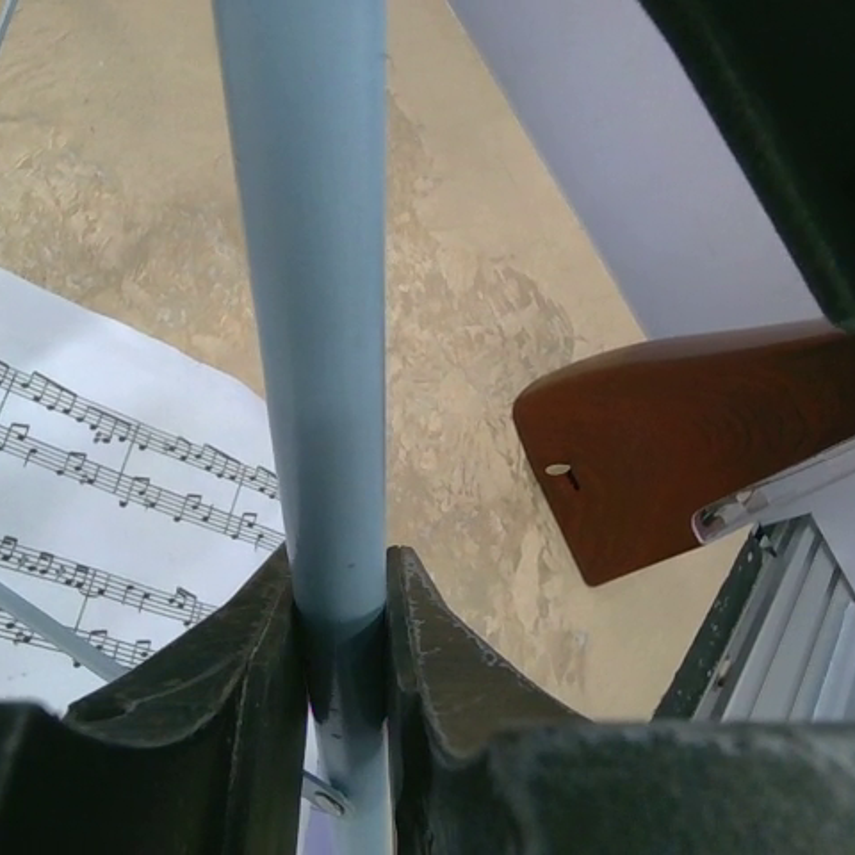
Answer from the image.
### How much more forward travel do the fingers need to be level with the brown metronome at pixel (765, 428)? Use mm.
Roughly 136 mm ahead of the tips.

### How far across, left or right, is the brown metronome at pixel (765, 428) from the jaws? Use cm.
Should be 16.6 cm to the right.

